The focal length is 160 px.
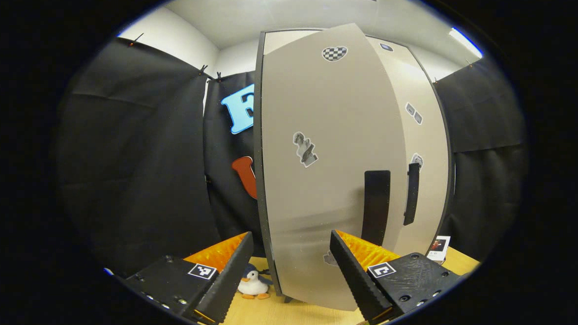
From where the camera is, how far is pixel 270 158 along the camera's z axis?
0.31 metres

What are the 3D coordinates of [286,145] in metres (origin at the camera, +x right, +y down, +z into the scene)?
(-0.004, -0.036, 0.287)

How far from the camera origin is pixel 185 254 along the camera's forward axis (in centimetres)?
60.1

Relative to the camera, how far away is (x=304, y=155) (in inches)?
10.56

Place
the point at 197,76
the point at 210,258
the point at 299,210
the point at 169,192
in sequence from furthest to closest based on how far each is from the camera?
the point at 197,76 → the point at 169,192 → the point at 299,210 → the point at 210,258

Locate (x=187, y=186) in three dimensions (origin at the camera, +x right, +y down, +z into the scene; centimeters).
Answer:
(-55.8, 14.5, 74.1)

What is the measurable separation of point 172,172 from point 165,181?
0.07 m

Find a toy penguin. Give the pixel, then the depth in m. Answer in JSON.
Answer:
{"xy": [253, 283], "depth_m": 0.431}

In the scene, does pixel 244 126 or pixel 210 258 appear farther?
pixel 244 126

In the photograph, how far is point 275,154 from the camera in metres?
0.30

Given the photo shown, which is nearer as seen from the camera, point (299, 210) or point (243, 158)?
point (299, 210)

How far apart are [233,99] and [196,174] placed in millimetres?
578

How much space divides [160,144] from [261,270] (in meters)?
0.90

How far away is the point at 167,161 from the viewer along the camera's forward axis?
630 millimetres

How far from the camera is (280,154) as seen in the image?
11.60 inches

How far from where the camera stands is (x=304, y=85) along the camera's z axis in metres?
0.26

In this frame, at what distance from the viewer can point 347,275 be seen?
78mm

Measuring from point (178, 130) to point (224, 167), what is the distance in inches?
15.24
